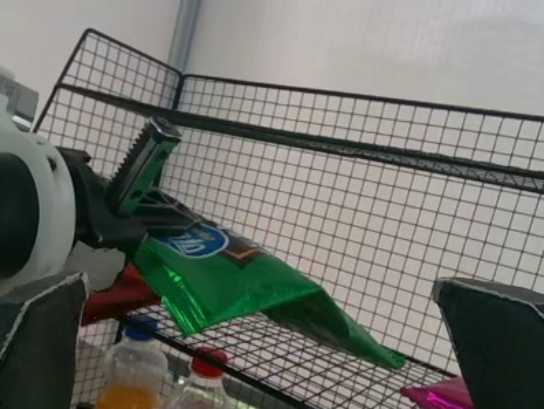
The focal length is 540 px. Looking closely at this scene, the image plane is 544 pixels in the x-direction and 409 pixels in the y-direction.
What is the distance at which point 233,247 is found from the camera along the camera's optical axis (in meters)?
0.251

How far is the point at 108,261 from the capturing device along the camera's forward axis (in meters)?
0.227

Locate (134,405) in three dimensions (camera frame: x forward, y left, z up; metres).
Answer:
(0.419, 0.110, -0.162)

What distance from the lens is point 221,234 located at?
0.853 feet

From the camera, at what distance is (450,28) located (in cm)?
70.0

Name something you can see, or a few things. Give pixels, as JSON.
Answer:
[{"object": "bag", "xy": [228, 279]}]

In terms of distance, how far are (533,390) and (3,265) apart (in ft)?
0.572

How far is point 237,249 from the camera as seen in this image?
0.824 ft

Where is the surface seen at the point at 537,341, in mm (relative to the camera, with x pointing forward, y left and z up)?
(77, -37, -19)

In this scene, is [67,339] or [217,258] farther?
[217,258]

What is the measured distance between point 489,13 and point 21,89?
0.611 metres

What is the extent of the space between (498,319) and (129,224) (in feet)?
0.561

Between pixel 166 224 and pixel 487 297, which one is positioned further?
pixel 166 224

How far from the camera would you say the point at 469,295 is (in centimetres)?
9.7

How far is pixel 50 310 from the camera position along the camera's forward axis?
0.081m

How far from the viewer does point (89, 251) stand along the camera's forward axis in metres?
0.215

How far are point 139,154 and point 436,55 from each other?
0.578m
